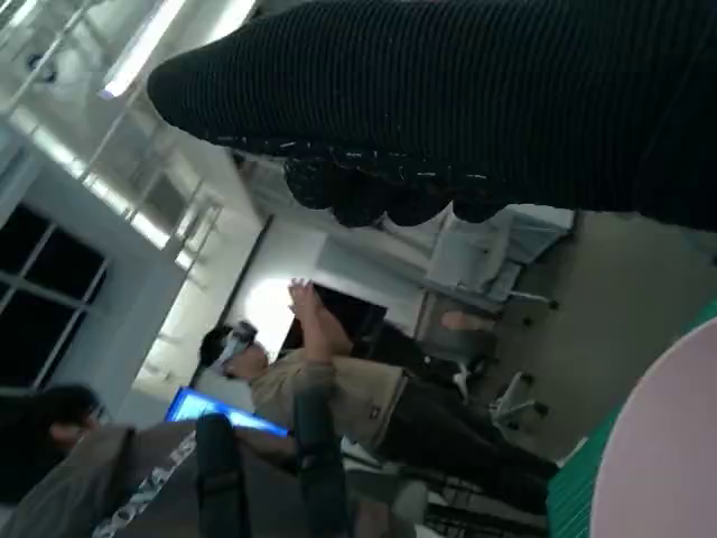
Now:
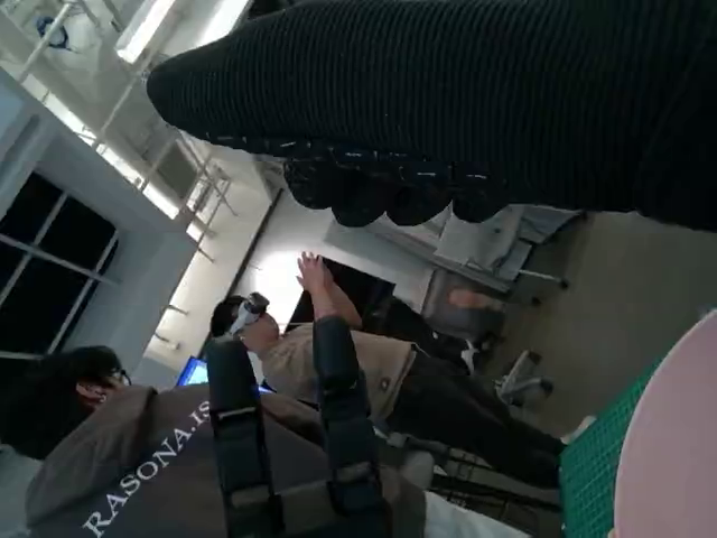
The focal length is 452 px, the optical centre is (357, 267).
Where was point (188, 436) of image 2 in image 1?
[167, 478]
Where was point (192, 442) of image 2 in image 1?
[171, 482]
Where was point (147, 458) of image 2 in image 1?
[123, 504]
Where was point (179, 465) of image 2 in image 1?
[158, 507]
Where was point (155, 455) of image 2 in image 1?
[131, 500]
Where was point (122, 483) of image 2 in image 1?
[97, 531]
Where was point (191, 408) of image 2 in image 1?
[171, 447]
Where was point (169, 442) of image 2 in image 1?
[147, 484]
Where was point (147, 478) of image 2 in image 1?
[122, 525]
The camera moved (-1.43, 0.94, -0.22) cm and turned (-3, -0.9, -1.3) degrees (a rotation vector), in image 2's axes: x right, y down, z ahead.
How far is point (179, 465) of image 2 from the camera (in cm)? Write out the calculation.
Match in image 1: (158, 507)
Lens distortion: small
With the camera's turn undone = (158, 507) rotated by (3, 0.9, 1.3) degrees = (166, 472)
Shift in x = 166 - 179 = -13 px
Pixels from centre = 166 - 357 = -191 px
Depth = (focal length * move right - pixels from centre * move ahead) / shift = (452 * (-1.43) - (-191) * (-0.22)) / (-13) = (-646.36 - 42.02) / (-13) = -688.38 / (-13) = 53.0 cm
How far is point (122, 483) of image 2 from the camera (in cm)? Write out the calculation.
Match in image 1: (97, 531)
Lens distortion: small
With the camera's turn undone = (97, 531) rotated by (3, 0.9, 1.3) degrees = (108, 492)
Shift in x = 108 - 122 = -14 px
Pixels from centre = 108 - 357 = -249 px
Depth = (focal length * move right - pixels from centre * move ahead) / shift = (452 * (-1.43) - (-249) * (-0.22)) / (-14) = (-646.36 - 54.78) / (-14) = -701.14 / (-14) = 50.1 cm
